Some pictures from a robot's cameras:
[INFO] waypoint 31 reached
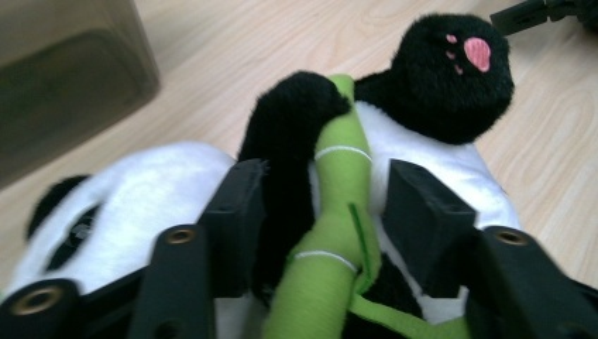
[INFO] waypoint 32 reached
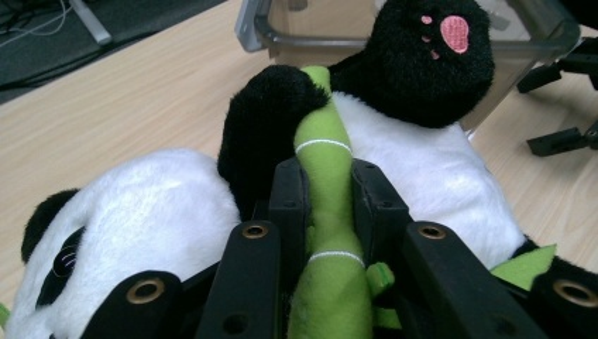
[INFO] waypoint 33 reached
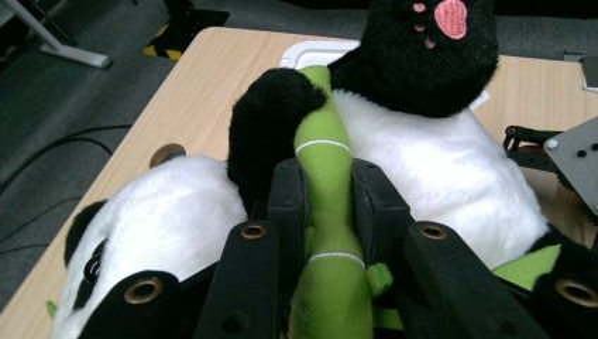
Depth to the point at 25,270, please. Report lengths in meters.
I'd say 1.064 metres.
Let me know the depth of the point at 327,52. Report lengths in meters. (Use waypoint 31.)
About 0.284 metres.
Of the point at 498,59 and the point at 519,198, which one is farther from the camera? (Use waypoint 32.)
It's the point at 519,198.
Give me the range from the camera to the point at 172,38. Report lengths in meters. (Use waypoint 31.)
0.289 metres, roughly.
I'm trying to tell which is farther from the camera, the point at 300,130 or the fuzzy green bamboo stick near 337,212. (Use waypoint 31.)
The more distant is the point at 300,130.
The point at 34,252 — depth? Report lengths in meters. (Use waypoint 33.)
Close to 1.096 metres.
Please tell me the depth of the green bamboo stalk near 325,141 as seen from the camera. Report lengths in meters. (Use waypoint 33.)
0.099 metres or so.
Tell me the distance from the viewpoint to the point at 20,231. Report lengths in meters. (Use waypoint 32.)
Close to 0.277 metres.
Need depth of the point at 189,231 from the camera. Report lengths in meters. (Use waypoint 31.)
Roughly 0.068 metres.
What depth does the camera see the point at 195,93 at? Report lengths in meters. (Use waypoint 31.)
Estimated at 0.256 metres.
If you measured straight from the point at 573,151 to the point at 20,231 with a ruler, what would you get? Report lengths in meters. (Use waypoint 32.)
I'd say 0.549 metres.
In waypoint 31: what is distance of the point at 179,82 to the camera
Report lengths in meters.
0.262 metres from the camera.
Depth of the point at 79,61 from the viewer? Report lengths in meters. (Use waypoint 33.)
Close to 1.581 metres.
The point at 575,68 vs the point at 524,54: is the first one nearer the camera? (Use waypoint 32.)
no
